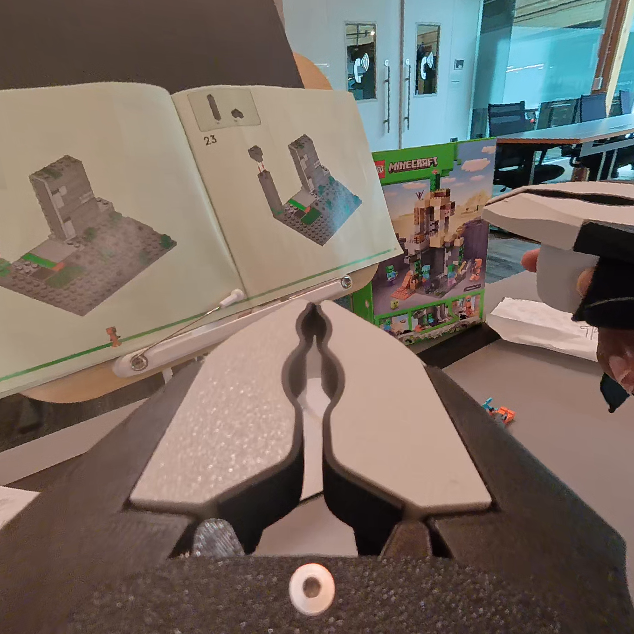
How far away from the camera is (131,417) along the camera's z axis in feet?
0.257

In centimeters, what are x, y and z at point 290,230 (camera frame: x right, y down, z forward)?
(-2.2, -7.6, 33.1)

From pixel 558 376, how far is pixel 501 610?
509 mm

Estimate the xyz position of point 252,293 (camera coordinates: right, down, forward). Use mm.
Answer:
(-53, -20, 314)

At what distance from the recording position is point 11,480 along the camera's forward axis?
1.292ft

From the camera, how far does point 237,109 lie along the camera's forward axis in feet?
1.036

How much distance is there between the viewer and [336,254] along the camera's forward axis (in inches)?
13.94

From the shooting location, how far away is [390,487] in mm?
65

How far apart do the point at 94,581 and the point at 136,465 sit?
0.75 inches

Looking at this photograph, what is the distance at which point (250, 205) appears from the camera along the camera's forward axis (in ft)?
1.036

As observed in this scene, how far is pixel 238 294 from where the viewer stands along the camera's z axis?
0.995ft

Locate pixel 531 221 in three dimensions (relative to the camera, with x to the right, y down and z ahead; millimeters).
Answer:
(108, -48, 189)

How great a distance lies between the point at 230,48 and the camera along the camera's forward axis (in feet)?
1.077

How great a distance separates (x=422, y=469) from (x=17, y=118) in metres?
0.309

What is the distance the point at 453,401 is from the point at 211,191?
27.9cm

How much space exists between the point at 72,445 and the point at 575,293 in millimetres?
509

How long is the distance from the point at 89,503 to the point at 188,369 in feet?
0.120

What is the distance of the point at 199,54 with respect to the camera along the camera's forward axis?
1.024 feet
